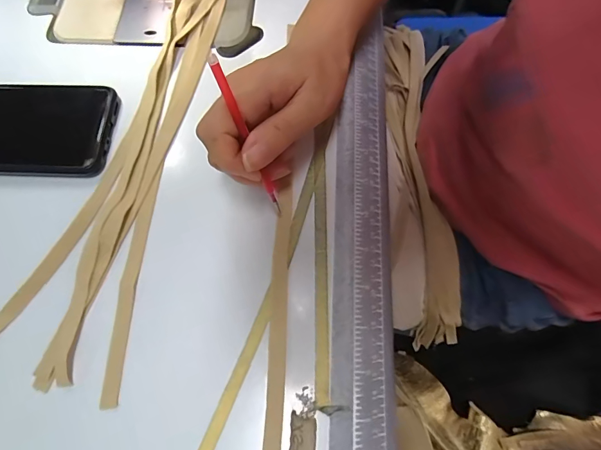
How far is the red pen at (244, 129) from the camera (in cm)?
22.8
